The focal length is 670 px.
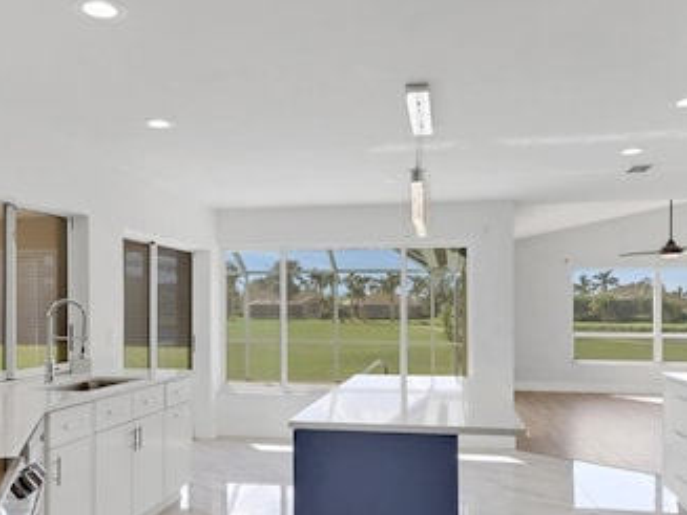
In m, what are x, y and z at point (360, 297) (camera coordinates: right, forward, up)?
(0.17, 7.21, -0.45)

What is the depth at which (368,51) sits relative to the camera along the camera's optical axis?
2920 mm

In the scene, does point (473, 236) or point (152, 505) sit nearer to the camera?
point (152, 505)

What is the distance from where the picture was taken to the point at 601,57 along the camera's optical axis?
3043 millimetres

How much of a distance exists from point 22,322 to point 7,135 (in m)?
1.15

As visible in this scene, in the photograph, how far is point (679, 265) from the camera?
11381mm

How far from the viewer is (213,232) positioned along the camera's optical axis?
23.5ft

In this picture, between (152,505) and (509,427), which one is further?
(152,505)

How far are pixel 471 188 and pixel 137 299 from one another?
3.12 metres

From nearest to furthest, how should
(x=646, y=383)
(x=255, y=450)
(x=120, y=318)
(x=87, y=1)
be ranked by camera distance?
(x=87, y=1) < (x=120, y=318) < (x=255, y=450) < (x=646, y=383)

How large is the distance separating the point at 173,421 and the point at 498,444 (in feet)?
11.6

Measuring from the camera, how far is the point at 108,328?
189 inches

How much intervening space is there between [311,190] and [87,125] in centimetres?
252

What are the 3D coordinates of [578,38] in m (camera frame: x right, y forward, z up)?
(0.94, 2.83, 0.86)

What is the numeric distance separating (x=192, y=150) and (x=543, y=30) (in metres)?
2.62

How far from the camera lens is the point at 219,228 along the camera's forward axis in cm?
725

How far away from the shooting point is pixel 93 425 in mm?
3372

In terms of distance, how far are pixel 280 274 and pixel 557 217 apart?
4.57 m

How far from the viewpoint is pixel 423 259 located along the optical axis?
23.2 feet

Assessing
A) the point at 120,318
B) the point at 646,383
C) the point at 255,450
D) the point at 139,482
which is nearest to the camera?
the point at 139,482

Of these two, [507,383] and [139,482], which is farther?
[507,383]

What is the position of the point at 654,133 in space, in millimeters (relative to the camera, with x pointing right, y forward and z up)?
(1915, 4321, 746)

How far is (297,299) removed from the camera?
23.9 ft
